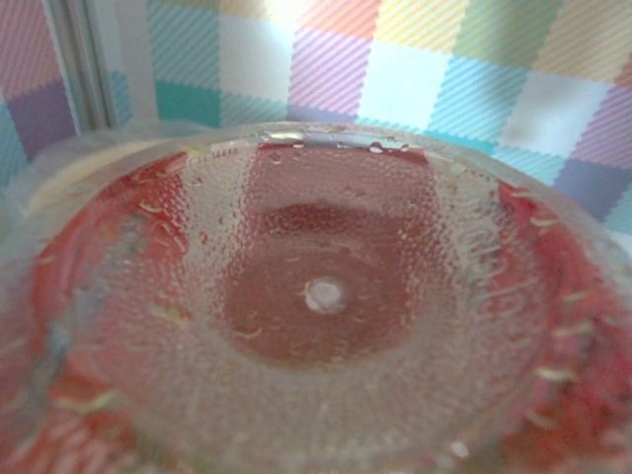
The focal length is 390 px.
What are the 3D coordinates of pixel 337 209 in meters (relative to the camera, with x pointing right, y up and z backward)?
(0.011, 0.012, -0.161)

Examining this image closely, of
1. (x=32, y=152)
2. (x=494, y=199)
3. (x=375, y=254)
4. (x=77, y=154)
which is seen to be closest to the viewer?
(x=494, y=199)

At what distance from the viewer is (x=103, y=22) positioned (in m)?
0.455

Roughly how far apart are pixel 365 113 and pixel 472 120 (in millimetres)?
127

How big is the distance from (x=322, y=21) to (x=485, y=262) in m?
0.380

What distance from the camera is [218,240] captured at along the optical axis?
155 millimetres

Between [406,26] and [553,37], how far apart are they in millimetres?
150

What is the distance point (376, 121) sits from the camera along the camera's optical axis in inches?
18.92

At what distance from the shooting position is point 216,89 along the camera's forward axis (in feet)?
1.600

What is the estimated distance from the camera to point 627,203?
1.613 ft

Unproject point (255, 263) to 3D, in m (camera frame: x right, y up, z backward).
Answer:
(-0.022, -0.010, -0.158)

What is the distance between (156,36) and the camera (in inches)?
18.04

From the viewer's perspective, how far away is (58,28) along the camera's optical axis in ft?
1.423

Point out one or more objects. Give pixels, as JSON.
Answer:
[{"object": "red bottle", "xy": [326, 297]}]

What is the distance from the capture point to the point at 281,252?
6.40 inches

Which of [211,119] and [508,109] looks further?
[211,119]

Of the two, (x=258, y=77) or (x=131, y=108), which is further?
(x=131, y=108)

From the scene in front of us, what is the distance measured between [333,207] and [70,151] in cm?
35.0
